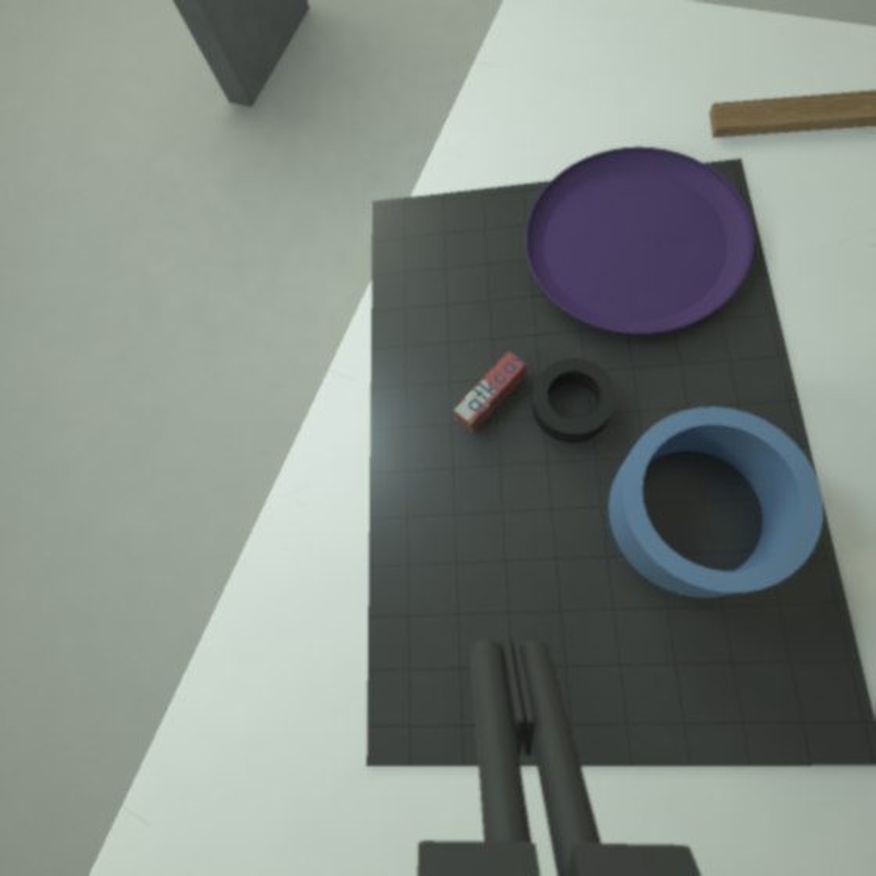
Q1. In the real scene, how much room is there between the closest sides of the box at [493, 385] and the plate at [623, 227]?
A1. 4.7 cm

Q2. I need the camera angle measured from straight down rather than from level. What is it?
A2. 20 degrees

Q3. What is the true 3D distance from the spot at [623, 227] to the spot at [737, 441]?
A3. 17.3 cm

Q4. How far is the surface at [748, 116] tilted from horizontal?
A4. 0 degrees

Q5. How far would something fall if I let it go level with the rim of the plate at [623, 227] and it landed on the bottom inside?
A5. 0.9 cm

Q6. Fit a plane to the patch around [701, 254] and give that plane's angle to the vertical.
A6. 90 degrees

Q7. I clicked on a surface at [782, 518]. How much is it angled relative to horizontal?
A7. 90 degrees

